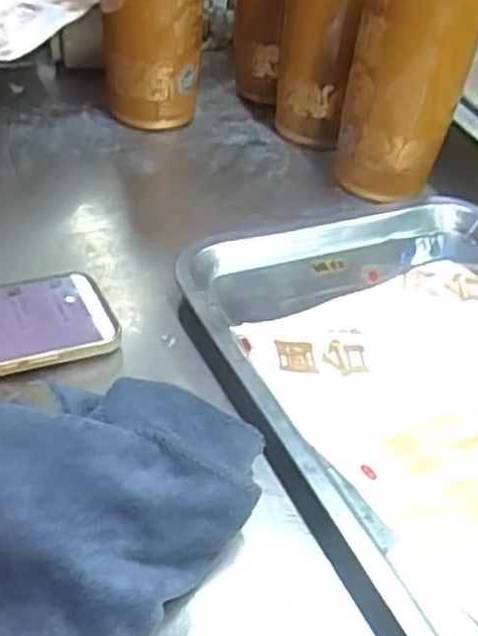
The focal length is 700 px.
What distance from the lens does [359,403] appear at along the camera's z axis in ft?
1.371

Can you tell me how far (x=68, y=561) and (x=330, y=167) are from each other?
44.8 cm

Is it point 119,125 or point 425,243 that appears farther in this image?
point 119,125

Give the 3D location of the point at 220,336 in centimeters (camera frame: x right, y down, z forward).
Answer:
(-1.1, 1.4, 43.6)

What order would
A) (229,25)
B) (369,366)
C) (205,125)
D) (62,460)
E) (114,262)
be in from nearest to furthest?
1. (62,460)
2. (369,366)
3. (114,262)
4. (205,125)
5. (229,25)

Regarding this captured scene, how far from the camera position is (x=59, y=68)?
0.759 metres

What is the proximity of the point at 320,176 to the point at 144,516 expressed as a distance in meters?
0.406

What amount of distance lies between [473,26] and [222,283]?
27.2 cm

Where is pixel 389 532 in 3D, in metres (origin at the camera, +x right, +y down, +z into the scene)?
(0.079, 0.112, 0.350)

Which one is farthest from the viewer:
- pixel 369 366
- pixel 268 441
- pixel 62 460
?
pixel 369 366

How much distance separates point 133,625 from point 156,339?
210 mm

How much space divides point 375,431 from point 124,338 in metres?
0.169

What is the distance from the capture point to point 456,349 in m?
0.468

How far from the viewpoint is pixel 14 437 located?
0.993ft

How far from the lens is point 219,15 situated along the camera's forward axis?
0.811m

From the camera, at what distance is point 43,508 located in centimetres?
28.6

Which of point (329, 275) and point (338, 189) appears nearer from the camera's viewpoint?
point (329, 275)

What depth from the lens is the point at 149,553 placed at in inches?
11.61

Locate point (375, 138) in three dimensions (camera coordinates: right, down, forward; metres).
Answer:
(0.105, -0.132, 0.587)

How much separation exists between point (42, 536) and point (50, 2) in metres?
0.518

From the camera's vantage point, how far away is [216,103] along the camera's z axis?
0.741 metres

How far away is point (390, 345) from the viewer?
0.471 metres

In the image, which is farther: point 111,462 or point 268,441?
point 268,441
